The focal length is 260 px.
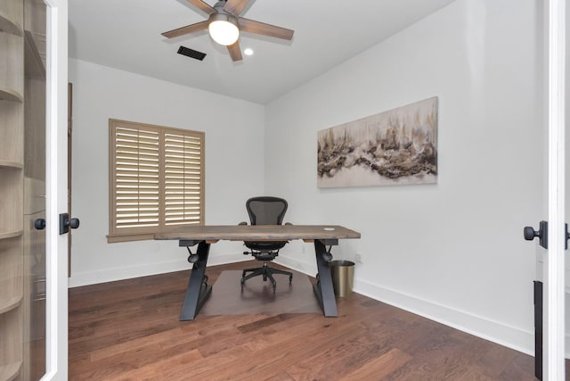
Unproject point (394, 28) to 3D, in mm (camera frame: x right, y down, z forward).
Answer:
(1048, -1557, 2525)

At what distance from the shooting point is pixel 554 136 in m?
0.94

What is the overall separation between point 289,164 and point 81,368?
10.4ft

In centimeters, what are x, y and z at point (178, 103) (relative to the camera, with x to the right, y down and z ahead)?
(-157, -127, 388)

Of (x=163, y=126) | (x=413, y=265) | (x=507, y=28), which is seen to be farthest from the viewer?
(x=163, y=126)

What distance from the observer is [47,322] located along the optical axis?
1.16 m

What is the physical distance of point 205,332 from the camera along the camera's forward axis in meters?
2.08

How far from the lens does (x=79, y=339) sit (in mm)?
1973

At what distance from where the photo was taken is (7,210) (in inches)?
44.8

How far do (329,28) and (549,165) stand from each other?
223cm

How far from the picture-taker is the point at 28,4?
120 centimetres

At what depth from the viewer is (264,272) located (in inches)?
124

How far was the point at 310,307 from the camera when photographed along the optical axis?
254cm

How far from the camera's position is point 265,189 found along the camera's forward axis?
15.3ft

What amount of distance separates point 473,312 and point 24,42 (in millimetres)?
3233

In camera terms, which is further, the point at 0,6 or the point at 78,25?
the point at 78,25

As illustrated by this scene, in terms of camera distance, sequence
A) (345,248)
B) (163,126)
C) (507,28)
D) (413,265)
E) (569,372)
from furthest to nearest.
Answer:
(163,126), (345,248), (413,265), (507,28), (569,372)

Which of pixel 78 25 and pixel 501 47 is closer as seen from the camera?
pixel 501 47

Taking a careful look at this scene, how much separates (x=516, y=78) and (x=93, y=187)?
4300 millimetres

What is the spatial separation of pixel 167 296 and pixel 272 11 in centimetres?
300

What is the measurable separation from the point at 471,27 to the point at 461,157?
3.33 ft

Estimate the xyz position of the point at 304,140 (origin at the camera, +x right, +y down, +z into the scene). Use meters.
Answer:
(0.28, -0.72, 3.82)

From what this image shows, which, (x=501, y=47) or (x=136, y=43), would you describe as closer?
(x=501, y=47)
